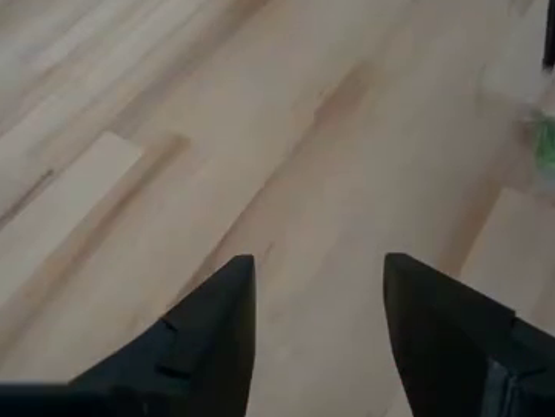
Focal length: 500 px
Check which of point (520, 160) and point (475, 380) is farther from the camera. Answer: Point (520, 160)
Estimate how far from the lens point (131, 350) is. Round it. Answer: 0.07 meters
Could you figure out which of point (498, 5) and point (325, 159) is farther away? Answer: Point (498, 5)
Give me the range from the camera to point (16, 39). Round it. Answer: 0.45 meters
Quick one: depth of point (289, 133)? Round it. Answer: 0.37 meters
